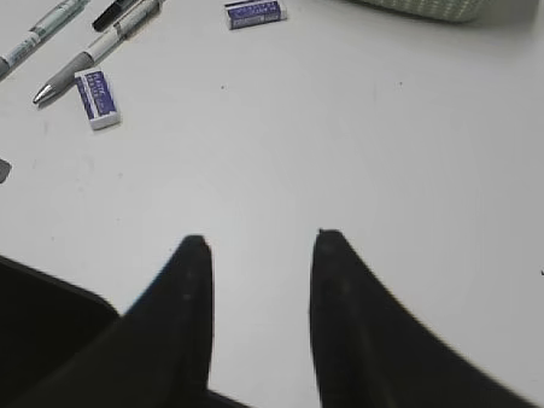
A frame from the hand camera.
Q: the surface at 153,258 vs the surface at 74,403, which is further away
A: the surface at 153,258
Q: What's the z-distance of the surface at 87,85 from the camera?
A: 40.8 cm
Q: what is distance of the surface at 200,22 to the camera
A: 46.0 cm
